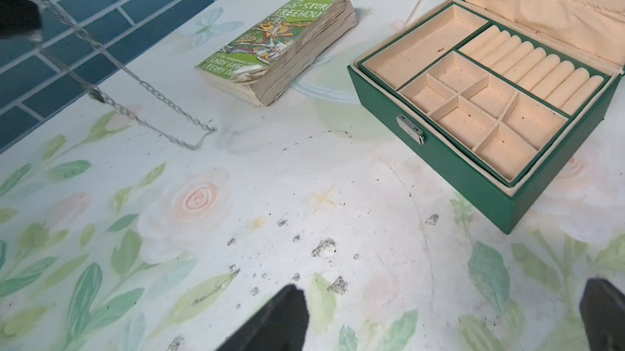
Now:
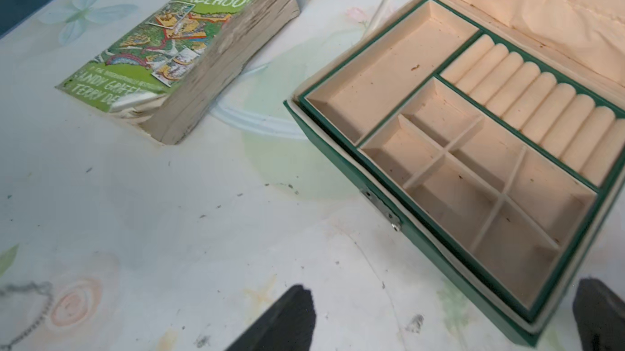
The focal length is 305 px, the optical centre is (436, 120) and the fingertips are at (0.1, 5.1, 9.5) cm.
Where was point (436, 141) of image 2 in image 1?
[452, 90]
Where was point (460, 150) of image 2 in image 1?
[470, 98]
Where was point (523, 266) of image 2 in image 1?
[510, 163]
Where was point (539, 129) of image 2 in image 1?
[530, 82]
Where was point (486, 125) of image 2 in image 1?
[490, 82]
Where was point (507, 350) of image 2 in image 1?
[500, 239]
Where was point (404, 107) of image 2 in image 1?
[431, 68]
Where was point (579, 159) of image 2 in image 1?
[559, 100]
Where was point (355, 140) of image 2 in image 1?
[394, 88]
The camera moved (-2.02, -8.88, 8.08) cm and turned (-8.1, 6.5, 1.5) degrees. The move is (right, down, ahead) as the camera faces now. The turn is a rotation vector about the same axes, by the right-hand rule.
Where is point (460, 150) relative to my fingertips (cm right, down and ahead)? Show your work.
Match in image 1: (470, 98)
Lens distortion: small
Without the rotation = (470, 98) rotated by (8.1, -6.5, -1.5) degrees = (434, 54)
Disparity in y = 54 − 150 = -96 px
Pixels from centre = 54 − 120 = -66 px
Depth = (focal length × move down − pixels from centre × move ahead) / disparity = (305 × (-8.88) − (-66) × 8.08) / (-96) = (-2708.4 − (-533.28)) / (-96) = -2175.12 / (-96) = 22.7 cm
Right of the camera ≈ 1.7 cm
Down from the camera ≈ 2.1 cm
Offset = (right, down, depth) − fingertips = (1.7, 2.1, 22.7) − (0.1, 5.1, 9.5) = (1.6, -3.0, 13.2) cm
Would closing now pinch that exact spot? no
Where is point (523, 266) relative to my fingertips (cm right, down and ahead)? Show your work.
Match in image 1: (510, 163)
Lens distortion: small
Without the rotation = (510, 163) rotated by (8.1, -6.5, -1.5) degrees = (474, 118)
Disparity in y = 118 − 266 = -148 px
Pixels from centre = 118 − 120 = -2 px
Depth = (focal length × move down − pixels from centre × move ahead) / disparity = (305 × (-8.88) − (-2) × 8.08) / (-148) = (-2708.4 − (-16.16)) / (-148) = -2692.24 / (-148) = 18.2 cm
Right of the camera ≈ 5.2 cm
Down from the camera ≈ 8.1 cm
Offset = (right, down, depth) − fingertips = (5.2, 8.1, 18.2) − (0.1, 5.1, 9.5) = (5.1, 3.0, 8.7) cm
Would closing now pinch that exact spot? no
